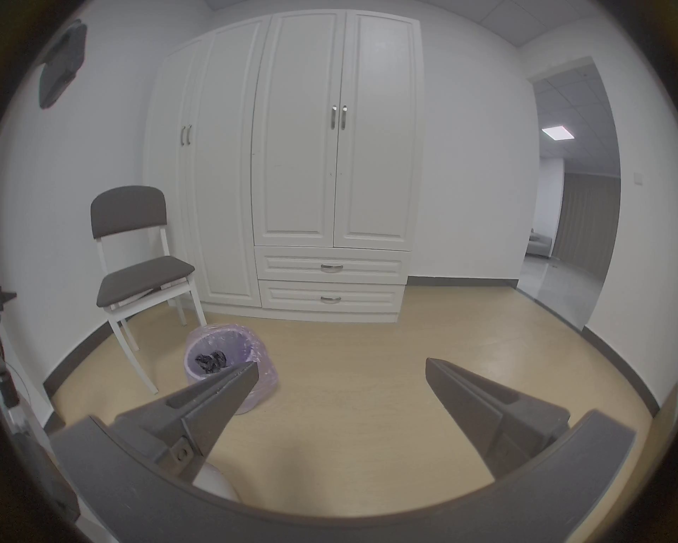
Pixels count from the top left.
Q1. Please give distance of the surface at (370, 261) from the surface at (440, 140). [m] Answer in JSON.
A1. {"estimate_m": 1.188}

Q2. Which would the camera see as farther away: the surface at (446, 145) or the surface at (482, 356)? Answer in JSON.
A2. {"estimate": "surface at (446, 145)"}

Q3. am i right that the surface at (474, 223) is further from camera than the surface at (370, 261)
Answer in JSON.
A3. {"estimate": true}

